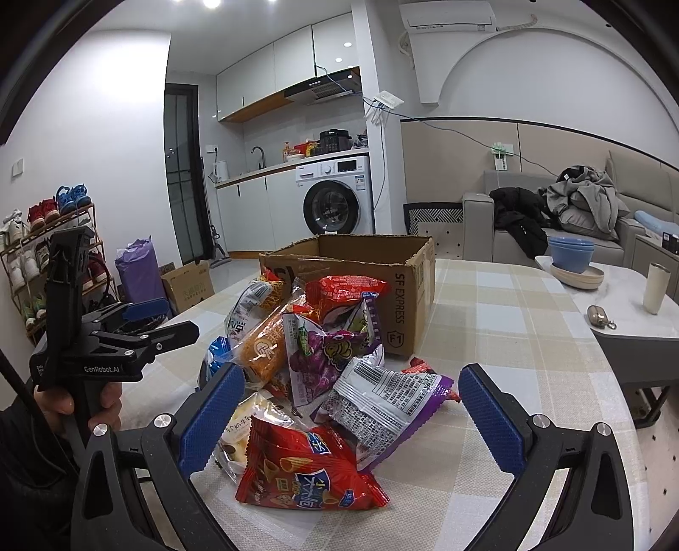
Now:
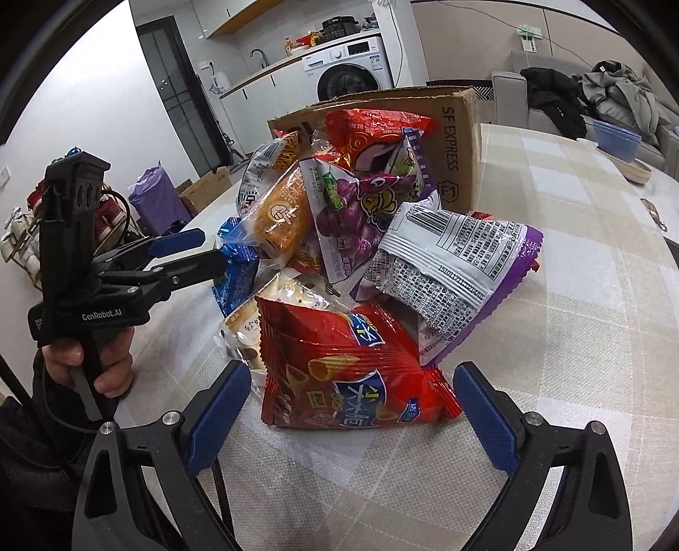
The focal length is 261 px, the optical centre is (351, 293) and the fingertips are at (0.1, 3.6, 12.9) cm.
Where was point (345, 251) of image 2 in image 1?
[309, 384]
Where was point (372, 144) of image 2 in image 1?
[337, 306]
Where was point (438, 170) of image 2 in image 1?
[388, 322]
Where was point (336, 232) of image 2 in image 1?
[303, 370]
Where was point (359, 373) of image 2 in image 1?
[312, 469]
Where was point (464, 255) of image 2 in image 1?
[390, 399]
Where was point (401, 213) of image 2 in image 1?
[351, 366]
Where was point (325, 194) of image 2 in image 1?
[298, 341]
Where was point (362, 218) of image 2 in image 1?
[324, 362]
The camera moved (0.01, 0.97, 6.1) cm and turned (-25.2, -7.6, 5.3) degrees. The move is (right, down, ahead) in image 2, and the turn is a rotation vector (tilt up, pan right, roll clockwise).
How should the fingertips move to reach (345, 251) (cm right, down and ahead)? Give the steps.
Same point in image 1: (309, 384)
Lens distortion: too large to triangulate
Depth ≈ 17.6 cm
Right of the camera = (x − centre x) × depth ÷ focal length = (345 − 351) × 17.6 ÷ 261 = -0.4 cm
Down from the camera = (y − centre y) × depth ÷ focal length = (251 − 293) × 17.6 ÷ 261 = -2.8 cm
From the fingertips = (right, down, depth) − fingertips = (-0.4, -2.8, 17.6) − (0.1, 3.6, 12.9) = (-0.5, -6.4, 4.7) cm
Between the fingers? no
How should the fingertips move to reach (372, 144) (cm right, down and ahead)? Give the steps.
Same point in image 1: (337, 306)
Lens distortion: too large to triangulate
Depth ≈ 14.7 cm
Right of the camera ≈ 1.4 cm
Down from the camera ≈ -9.6 cm
From the fingertips = (right, down, depth) − fingertips = (1.4, -9.6, 14.7) − (0.1, 3.6, 12.9) = (1.3, -13.2, 1.8) cm
Between the fingers? no
